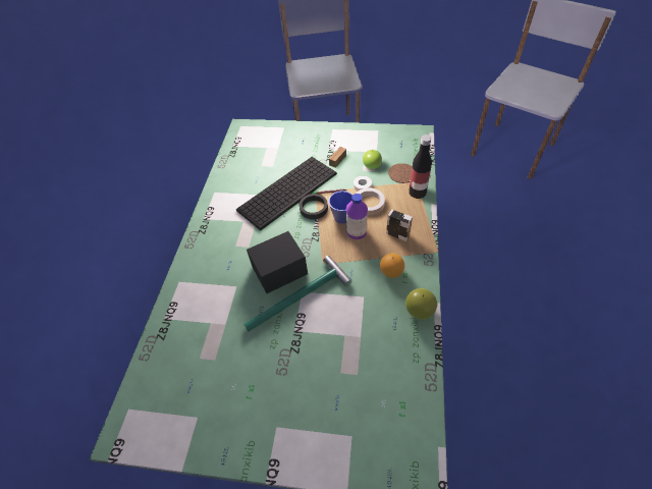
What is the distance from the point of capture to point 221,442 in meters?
1.013

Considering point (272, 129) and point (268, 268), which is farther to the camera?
point (272, 129)

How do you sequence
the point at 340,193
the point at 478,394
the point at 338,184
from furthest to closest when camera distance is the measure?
the point at 478,394 > the point at 338,184 > the point at 340,193

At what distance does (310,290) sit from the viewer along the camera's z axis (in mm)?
1234

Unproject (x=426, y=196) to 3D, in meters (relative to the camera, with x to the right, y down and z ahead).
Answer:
(0.341, -0.164, 1.461)

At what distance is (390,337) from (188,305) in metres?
0.584

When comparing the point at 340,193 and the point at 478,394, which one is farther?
the point at 478,394

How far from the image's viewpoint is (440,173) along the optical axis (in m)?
2.747

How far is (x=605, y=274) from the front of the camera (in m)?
2.225

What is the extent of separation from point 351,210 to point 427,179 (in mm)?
300

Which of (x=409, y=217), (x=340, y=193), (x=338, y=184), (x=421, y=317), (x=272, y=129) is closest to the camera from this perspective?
(x=421, y=317)

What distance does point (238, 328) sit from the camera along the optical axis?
47.00 inches

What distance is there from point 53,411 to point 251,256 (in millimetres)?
1440

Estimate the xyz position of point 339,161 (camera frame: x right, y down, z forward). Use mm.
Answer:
(50, -305, 1579)

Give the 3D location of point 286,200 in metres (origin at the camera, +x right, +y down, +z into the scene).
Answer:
(-0.133, -0.151, 1.464)

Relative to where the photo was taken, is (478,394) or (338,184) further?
(478,394)

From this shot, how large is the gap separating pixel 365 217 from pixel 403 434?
603 millimetres

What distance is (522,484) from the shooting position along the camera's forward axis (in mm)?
1671

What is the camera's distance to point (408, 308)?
115.3 cm

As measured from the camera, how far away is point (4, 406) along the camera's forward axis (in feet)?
6.475

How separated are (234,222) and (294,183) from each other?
252mm

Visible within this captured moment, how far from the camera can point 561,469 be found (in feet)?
5.563

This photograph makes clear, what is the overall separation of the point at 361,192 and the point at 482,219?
4.283 feet
